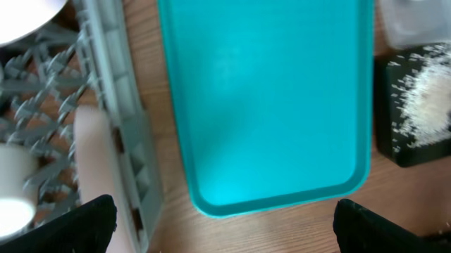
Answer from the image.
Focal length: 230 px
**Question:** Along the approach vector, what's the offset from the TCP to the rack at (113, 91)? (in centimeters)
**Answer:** About 14.9 cm

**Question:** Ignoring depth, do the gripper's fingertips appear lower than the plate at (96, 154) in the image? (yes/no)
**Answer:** Yes

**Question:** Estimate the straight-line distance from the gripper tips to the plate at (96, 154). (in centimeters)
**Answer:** About 14.3 cm

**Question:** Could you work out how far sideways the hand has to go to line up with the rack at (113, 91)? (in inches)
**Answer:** 4.4 in to the left

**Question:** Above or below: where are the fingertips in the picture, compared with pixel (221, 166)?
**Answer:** Below

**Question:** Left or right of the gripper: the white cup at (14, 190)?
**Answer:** Left

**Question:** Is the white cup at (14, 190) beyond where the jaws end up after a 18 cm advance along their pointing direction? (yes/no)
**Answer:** No

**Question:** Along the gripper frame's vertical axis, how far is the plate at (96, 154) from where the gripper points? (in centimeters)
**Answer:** 3.2 cm down

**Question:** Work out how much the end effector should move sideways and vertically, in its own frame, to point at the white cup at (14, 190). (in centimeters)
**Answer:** 22.0 cm to the left, 9.1 cm down

